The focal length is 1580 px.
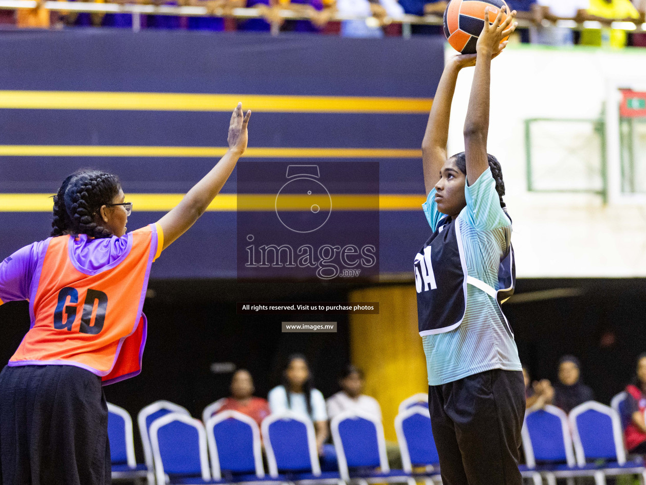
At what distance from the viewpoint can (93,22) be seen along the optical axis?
1359 centimetres

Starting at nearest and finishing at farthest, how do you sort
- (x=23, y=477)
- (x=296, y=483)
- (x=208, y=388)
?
(x=23, y=477), (x=296, y=483), (x=208, y=388)

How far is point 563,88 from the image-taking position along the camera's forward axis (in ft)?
47.2

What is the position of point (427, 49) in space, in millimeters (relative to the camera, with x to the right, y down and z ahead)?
(920, -1695, 13913)

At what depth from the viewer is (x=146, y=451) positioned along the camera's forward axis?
13.4 m

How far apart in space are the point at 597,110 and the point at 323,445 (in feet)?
13.0

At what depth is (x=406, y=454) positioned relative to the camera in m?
13.2

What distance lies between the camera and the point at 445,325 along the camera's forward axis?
533cm

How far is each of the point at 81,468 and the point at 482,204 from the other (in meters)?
1.52

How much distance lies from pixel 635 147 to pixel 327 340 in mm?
7409

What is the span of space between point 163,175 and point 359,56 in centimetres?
206

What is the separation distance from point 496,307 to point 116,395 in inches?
612

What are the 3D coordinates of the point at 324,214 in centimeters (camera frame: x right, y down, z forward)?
(1, -24, 1339)

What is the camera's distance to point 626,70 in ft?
47.6

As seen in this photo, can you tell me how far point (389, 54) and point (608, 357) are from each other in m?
10.1

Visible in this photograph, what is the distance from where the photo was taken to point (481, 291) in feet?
17.4

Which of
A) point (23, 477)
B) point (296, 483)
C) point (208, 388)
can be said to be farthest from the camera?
point (208, 388)

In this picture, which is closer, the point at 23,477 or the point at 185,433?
the point at 23,477

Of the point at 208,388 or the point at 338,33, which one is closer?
the point at 338,33

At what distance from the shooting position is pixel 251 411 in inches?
555

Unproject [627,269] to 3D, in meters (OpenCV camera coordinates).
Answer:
(2.75, 0.24, 14.35)

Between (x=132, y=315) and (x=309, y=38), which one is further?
(x=309, y=38)

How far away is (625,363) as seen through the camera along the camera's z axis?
2269cm
